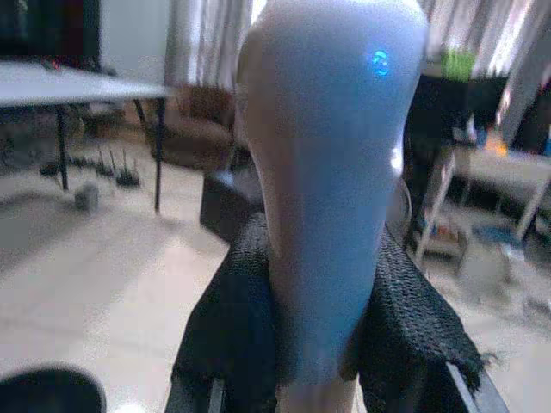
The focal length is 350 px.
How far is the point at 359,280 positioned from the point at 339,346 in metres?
0.015

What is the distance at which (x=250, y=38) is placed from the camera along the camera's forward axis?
6.1 centimetres

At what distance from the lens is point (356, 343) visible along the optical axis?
0.220ft

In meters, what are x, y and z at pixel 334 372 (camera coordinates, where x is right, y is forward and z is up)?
(0.011, 0.070, -0.033)

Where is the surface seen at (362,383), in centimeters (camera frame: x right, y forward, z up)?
(1.7, 7.0, -3.5)

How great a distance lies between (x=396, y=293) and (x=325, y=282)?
0.049ft

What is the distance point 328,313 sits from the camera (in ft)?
0.202

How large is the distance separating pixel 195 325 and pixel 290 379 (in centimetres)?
2.3

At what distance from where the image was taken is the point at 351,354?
6.8 centimetres

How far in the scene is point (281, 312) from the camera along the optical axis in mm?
64

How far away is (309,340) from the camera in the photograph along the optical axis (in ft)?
0.211

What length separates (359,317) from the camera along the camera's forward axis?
0.211 ft

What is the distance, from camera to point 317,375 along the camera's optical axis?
6.9 centimetres

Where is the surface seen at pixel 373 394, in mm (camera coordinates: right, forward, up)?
(18, 66, -35)

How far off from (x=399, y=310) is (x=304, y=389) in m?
0.027

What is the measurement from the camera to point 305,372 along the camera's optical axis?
69 millimetres
